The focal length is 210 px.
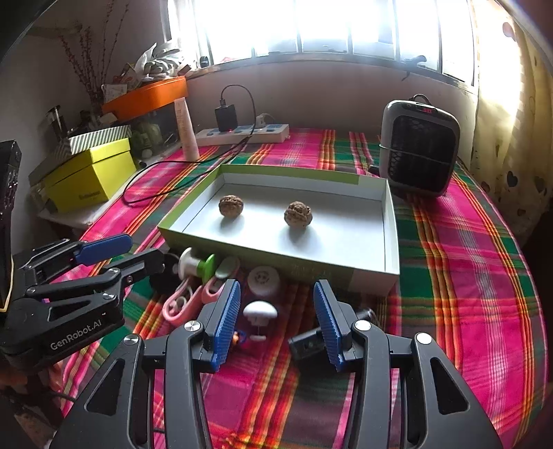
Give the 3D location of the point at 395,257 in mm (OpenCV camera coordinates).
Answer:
(102, 22, 159)

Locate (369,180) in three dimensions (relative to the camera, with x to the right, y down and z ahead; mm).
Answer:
(119, -64, 245)

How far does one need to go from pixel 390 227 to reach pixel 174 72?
0.659 meters

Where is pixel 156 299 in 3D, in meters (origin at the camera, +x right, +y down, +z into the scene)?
(-0.121, 0.069, 0.184)

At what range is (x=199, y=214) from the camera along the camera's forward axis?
27.4 centimetres

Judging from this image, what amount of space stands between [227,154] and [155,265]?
348mm

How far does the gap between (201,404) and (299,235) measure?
0.195 m

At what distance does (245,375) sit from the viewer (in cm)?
13.0

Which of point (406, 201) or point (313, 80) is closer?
point (406, 201)

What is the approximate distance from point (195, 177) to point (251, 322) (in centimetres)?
28.5

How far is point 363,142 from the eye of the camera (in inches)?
16.79

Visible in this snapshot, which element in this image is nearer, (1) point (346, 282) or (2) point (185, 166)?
(1) point (346, 282)

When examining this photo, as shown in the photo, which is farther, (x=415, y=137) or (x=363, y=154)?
(x=363, y=154)

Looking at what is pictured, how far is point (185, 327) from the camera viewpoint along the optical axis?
0.245ft

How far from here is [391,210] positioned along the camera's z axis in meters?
0.197

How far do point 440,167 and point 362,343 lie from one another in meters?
0.273

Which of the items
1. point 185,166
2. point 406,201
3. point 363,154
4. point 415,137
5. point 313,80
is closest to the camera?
point 415,137

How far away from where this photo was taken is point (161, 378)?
0.412 ft

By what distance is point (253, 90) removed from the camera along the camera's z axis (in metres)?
0.524

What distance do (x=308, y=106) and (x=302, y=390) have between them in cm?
62.0

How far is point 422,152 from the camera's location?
219 mm

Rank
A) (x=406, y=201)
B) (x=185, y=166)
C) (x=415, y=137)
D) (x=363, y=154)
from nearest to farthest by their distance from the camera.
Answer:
(x=415, y=137), (x=406, y=201), (x=363, y=154), (x=185, y=166)

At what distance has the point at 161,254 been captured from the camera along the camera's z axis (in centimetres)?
14.4
